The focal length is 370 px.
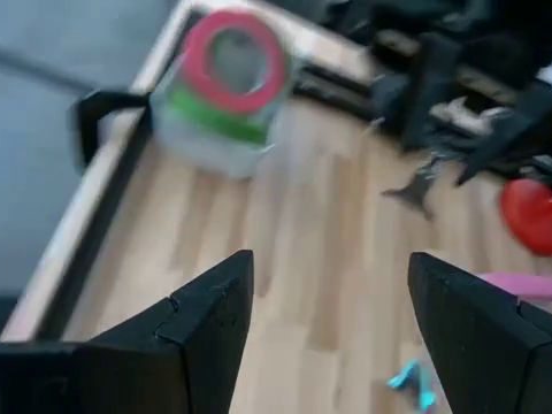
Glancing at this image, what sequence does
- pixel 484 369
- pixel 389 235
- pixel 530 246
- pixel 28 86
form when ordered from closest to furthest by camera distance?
pixel 484 369
pixel 389 235
pixel 530 246
pixel 28 86

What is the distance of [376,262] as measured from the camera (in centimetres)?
51.0

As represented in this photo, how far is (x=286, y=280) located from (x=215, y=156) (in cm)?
17.3

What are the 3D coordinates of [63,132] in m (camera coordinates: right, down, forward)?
(-0.778, -0.273, 1.432)

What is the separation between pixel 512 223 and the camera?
0.64m

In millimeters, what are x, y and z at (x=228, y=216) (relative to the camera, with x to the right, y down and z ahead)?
(-59, 12, 474)

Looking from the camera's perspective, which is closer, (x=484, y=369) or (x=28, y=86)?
(x=484, y=369)

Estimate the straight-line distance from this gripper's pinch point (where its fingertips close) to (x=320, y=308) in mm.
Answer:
359

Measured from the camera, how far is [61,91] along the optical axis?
1.51m

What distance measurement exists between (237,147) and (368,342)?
0.28m

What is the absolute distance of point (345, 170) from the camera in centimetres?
58.0

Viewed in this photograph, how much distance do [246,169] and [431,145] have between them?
377mm

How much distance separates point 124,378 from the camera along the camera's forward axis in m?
0.04

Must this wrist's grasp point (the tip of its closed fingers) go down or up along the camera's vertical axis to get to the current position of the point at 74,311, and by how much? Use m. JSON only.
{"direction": "down", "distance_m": 0.079}

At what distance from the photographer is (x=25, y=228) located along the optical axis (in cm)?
122.8

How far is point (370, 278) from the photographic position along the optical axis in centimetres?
49.3

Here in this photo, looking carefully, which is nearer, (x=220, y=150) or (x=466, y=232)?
(x=220, y=150)

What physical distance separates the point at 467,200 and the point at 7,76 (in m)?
1.65

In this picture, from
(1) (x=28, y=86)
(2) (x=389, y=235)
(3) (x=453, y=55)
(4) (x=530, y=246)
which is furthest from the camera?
(1) (x=28, y=86)

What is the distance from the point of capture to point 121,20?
1809 millimetres

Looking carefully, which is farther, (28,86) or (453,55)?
(28,86)

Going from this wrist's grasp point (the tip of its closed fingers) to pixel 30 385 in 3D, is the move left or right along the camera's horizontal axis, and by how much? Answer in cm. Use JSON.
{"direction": "left", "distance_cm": 4.3}

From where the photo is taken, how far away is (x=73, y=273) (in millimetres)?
375

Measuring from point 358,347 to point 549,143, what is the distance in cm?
30.2

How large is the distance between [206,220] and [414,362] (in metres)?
0.31

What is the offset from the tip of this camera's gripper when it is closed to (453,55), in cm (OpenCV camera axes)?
(10.3, -12.4, 13.7)

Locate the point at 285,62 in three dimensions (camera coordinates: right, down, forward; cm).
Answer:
(1.4, -19.3, 50.0)
